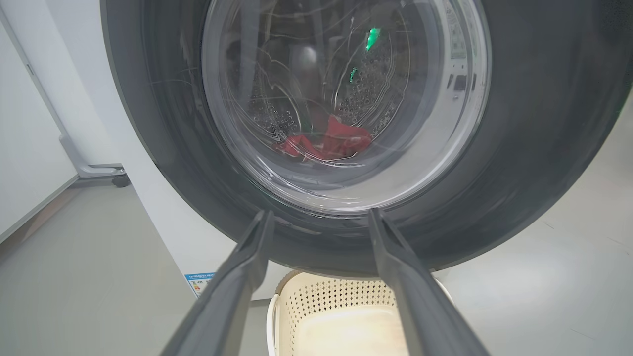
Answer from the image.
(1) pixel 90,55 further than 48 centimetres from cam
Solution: No.
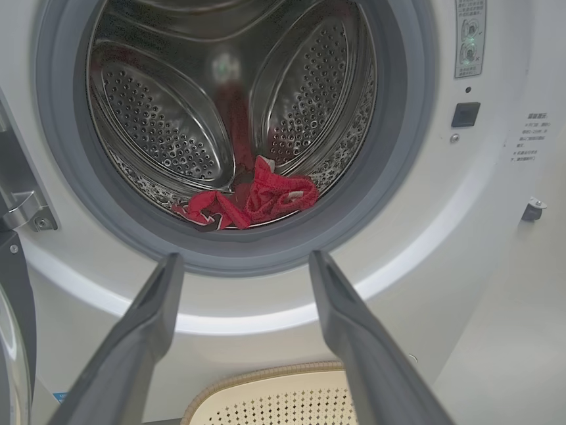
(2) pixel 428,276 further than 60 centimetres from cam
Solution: No.
